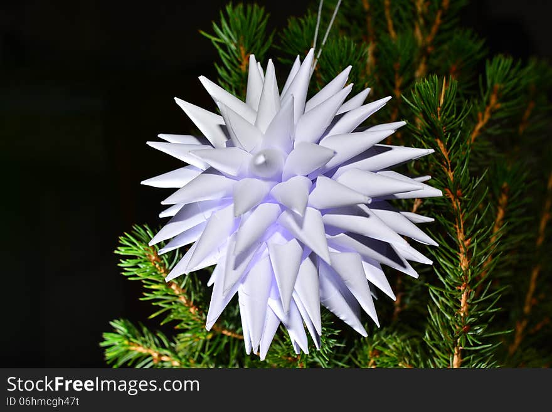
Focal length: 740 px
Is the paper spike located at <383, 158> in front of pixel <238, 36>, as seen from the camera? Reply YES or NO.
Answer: YES
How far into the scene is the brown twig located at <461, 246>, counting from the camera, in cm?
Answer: 26.1 cm
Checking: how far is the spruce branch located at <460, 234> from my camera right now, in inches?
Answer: 10.3 in
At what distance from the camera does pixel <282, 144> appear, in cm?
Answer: 22.6 cm
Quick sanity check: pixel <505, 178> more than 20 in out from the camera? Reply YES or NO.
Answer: NO
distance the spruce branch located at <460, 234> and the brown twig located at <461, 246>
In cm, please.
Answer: 0.4 cm
